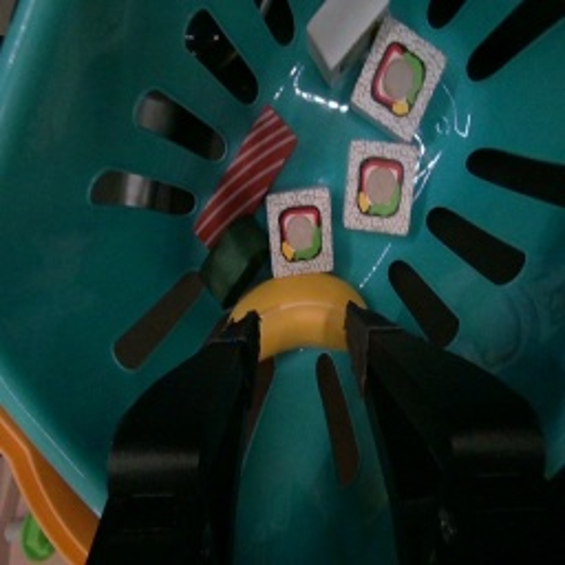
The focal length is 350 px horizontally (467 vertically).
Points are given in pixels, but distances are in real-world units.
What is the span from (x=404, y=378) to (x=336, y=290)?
0.366ft

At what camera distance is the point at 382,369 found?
10.5 cm

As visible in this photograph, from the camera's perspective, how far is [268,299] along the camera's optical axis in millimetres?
202

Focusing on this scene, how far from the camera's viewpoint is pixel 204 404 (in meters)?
0.081

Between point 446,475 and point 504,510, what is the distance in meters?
0.011

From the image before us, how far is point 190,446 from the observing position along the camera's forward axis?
0.071m

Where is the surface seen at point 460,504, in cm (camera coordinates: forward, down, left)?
(6.9, 3.3, -3.6)

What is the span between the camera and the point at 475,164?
192 millimetres

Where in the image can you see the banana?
(301, 307)

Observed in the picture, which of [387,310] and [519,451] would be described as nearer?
[519,451]

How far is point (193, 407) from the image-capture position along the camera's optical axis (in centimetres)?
8.0

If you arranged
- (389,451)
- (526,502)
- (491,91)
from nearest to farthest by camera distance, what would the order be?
(526,502), (389,451), (491,91)

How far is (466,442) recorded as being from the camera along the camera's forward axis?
0.231 feet

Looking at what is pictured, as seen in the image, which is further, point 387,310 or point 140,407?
point 387,310

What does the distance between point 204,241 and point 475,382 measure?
180mm

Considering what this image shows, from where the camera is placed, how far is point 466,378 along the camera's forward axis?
0.275 ft

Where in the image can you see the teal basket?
[133, 224]

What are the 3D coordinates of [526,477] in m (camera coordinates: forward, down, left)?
(0.071, 0.030, -0.050)

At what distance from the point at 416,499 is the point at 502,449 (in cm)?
3.7
